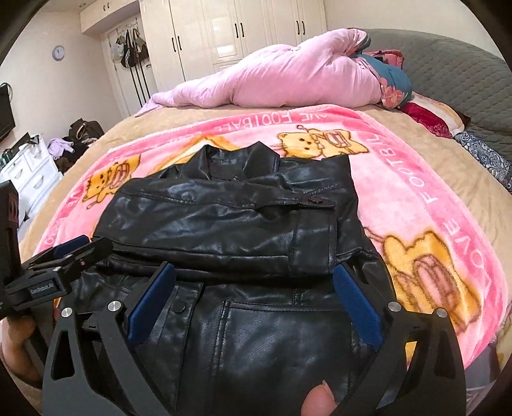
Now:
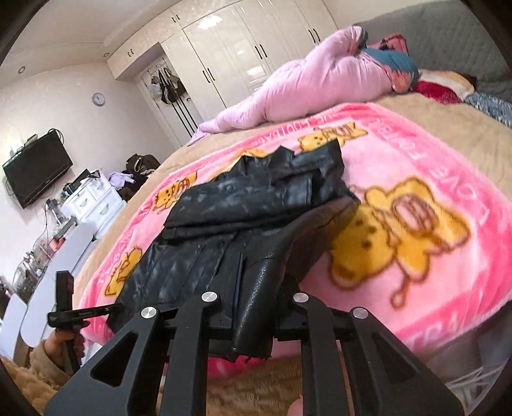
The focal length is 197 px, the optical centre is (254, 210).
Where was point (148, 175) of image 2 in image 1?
[89, 145]
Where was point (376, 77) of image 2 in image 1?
[369, 86]
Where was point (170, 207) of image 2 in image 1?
[103, 202]
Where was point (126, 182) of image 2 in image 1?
[65, 151]
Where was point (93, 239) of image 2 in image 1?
[26, 218]
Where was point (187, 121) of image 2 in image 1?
[141, 89]
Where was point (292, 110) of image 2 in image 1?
[266, 98]
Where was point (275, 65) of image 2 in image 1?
[250, 48]
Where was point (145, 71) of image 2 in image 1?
[113, 29]
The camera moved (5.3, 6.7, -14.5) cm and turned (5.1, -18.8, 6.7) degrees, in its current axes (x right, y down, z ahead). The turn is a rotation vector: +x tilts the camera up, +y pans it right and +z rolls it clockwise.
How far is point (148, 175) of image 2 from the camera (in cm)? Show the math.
Match in image 1: (89, 145)
Lens distortion: too large to triangulate
Estimated depth ≈ 207.8 cm
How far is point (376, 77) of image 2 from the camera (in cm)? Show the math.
Match in image 1: (369, 86)
Lens distortion: too large to triangulate
Estimated depth ≈ 65.1 cm
